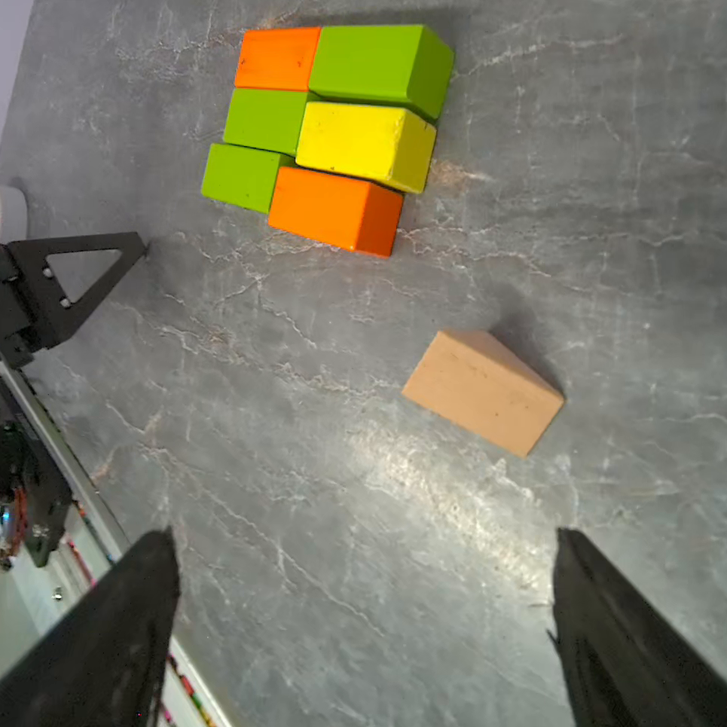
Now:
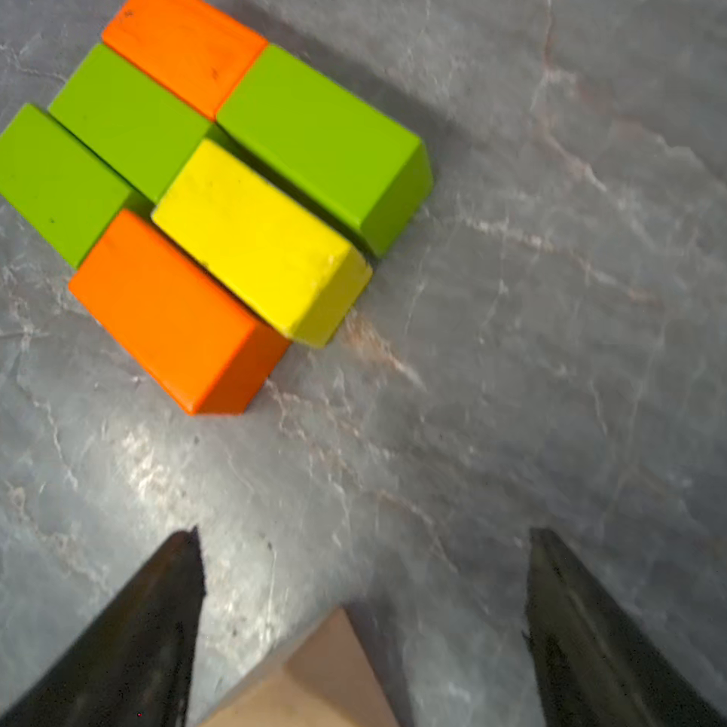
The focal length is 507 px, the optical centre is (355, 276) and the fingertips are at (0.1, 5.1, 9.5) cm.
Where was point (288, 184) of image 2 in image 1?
[358, 99]
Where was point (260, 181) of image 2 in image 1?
[343, 106]
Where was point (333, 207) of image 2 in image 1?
[387, 95]
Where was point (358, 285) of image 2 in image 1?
[429, 141]
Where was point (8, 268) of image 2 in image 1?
[235, 251]
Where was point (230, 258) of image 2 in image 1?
[343, 157]
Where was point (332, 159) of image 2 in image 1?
[378, 68]
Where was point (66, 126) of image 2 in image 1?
[235, 143]
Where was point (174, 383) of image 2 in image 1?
[340, 240]
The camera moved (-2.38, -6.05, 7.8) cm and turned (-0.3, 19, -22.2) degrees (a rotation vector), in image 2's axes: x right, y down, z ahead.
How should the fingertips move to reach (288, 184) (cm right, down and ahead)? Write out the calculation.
Match in image 1: (358, 99)
Lens distortion: small, but non-square pixels can throw off triangulation
Depth by eye ≈ 15.3 cm
Right of the camera ≈ -2.0 cm
Down from the camera ≈ -2.6 cm
From the fingertips = (right, down, depth) − fingertips = (-2.0, -2.6, 15.3) − (0.1, 5.1, 9.5) = (-2.1, -7.7, 5.8) cm
Between the fingers? no
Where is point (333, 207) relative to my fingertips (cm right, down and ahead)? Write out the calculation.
Match in image 1: (387, 95)
Lens distortion: small, but non-square pixels can throw off triangulation
Depth by eye ≈ 14.0 cm
Right of the camera = (x − centre x) × depth / focal length = (333 − 355) × 14.0 / 507 = -0.6 cm
Down from the camera = (y − centre y) × depth / focal length = (207 − 276) × 14.0 / 507 = -1.9 cm
From the fingertips = (right, down, depth) − fingertips = (-0.6, -1.9, 14.0) − (0.1, 5.1, 9.5) = (-0.7, -7.0, 4.5) cm
Between the fingers? no
